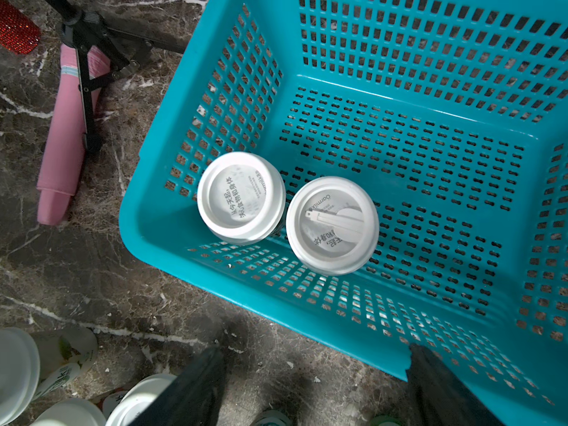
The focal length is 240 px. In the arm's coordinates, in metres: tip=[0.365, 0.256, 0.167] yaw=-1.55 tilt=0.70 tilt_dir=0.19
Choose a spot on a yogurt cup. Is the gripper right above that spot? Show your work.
Yogurt cup: pixel (331, 218)
Spot straight below the gripper: (325, 329)
Gap right in the picture ≈ 0.002 m
Gap up in the picture ≈ 0.070 m
Picture right, in the arm's axes = (cos(yaw), sin(yaw)) = (cos(-1.55), sin(-1.55)) = (0.021, -1.000)
Picture up, in the arm's axes = (-sin(yaw), cos(yaw)) = (1.000, 0.021)
Move = gap right × picture right + gap up × picture up = 0.002 × (0.021, -1.000) + 0.070 × (1.000, 0.021) = (0.070, -0.001) m
Goal = tip + move = (0.365, 0.256) + (0.070, -0.001) = (0.435, 0.255) m
Length of the move = √(0.070² + (-0.001)²) = 0.070 m
Lined up (within 0.02 m)? 0.070 ≥ 0.02, so no
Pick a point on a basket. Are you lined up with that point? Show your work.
Basket: pixel (478, 108)
Spot straight below the gripper: (325, 329)
Gap right in the picture ≈ 0.149 m
Gap up in the picture ≈ 0.188 m
Picture right, in the arm's axes = (cos(yaw), sin(yaw)) = (cos(-1.55), sin(-1.55)) = (0.021, -1.000)
Picture up, in the arm's axes = (-sin(yaw), cos(yaw)) = (1.000, 0.021)
Move = gap right × picture right + gap up × picture up = 0.149 × (0.021, -1.000) + 0.188 × (1.000, 0.021) = (0.191, -0.145) m
Goal = tip + move = (0.365, 0.256) + (0.191, -0.145) = (0.556, 0.111) m
Length of the move = √(0.191² + (-0.145)²) = 0.240 m
Lined up (within 0.02 m)? 0.240 ≥ 0.02, so no
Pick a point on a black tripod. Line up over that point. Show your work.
Black tripod: pixel (85, 30)
Spot straight below the gripper: (325, 329)
Gap right in the picture ≈ -0.253 m
Gap up in the picture ≈ 0.260 m
Picture right, in the arm's axes = (cos(yaw), sin(yaw)) = (cos(-1.55), sin(-1.55)) = (0.021, -1.000)
Picture up, in the arm's axes = (-sin(yaw), cos(yaw)) = (1.000, 0.021)
Move = gap right × picture right + gap up × picture up = -0.253 × (0.021, -1.000) + 0.260 × (1.000, 0.021) = (0.255, 0.258) m
Goal = tip + move = (0.365, 0.256) + (0.255, 0.258) = (0.620, 0.514) m
Length of the move = √(0.255² + 0.258²) = 0.363 m
Lined up before moving (within 0.02 m)? 0.363 ≥ 0.02, so no
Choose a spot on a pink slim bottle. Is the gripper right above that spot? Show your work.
Pink slim bottle: pixel (64, 151)
Spot straight below the gripper: (325, 329)
Gap right in the picture ≈ -0.315 m
Gap up in the picture ≈ 0.159 m
Picture right, in the arm's axes = (cos(yaw), sin(yaw)) = (cos(-1.55), sin(-1.55)) = (0.021, -1.000)
Picture up, in the arm's axes = (-sin(yaw), cos(yaw)) = (1.000, 0.021)
Move = gap right × picture right + gap up × picture up = -0.315 × (0.021, -1.000) + 0.159 × (1.000, 0.021) = (0.152, 0.318) m
Goal = tip + move = (0.365, 0.256) + (0.152, 0.318) = (0.517, 0.574) m
Length of the move = √(0.152² + 0.318²) = 0.352 m
Lined up (within 0.02 m)? 0.352 ≥ 0.02, so no
